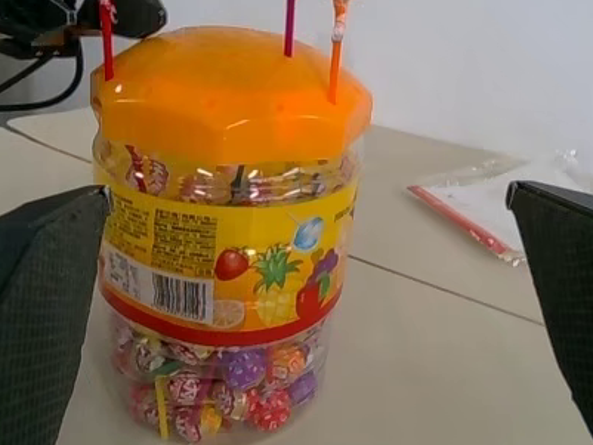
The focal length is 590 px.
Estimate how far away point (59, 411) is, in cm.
7.7
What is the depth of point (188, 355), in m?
0.258
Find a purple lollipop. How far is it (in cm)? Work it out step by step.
Pixel: (246, 365)
Edges: (225, 369), (265, 369)
Apparent span = 265 - 225 = 40 px
Real span ≈ 1.8 cm
Depth = focal length × real span / apparent span = 590 × 1.8 / 40 = 26.6 cm
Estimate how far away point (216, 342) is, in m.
0.250
